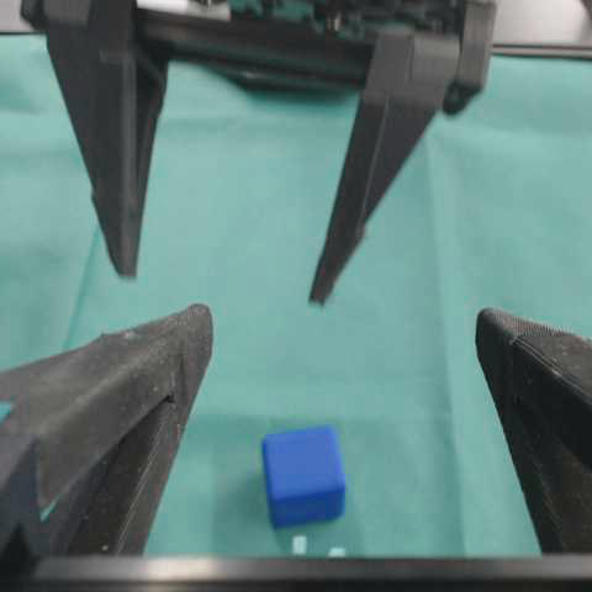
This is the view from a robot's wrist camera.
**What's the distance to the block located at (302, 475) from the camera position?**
Its depth is about 38.9 cm.

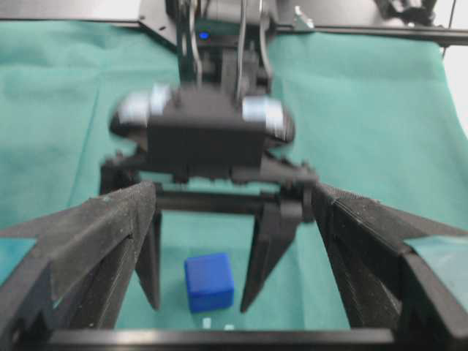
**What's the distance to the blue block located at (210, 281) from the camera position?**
Its depth is about 39.0 cm.

